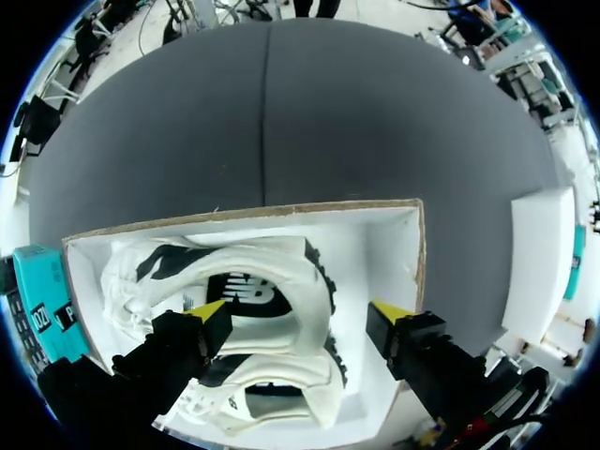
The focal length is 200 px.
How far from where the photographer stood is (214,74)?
19.4 cm

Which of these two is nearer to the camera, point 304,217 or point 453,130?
point 304,217

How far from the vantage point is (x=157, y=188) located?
201 mm

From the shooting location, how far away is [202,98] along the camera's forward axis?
19.7 centimetres

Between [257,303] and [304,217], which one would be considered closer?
[304,217]

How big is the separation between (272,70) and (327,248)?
243 millimetres

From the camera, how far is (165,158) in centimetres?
19.9

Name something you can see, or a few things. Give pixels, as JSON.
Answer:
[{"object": "box", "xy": [389, 245]}, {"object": "shoe", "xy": [266, 286]}]

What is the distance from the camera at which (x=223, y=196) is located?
0.207 m

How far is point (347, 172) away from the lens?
0.211 meters

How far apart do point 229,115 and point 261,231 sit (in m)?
0.148

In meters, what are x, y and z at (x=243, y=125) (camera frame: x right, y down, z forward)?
(-0.069, -0.124, 0.202)

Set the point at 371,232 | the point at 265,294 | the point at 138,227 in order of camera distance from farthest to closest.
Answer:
the point at 371,232 > the point at 265,294 > the point at 138,227

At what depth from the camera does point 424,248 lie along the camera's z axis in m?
0.115

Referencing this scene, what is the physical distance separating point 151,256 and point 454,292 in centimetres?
39.9

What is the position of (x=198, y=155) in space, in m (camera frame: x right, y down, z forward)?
(-0.124, -0.091, 0.202)

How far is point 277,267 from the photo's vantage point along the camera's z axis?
0.423ft

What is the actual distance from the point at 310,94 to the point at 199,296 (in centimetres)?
24.9
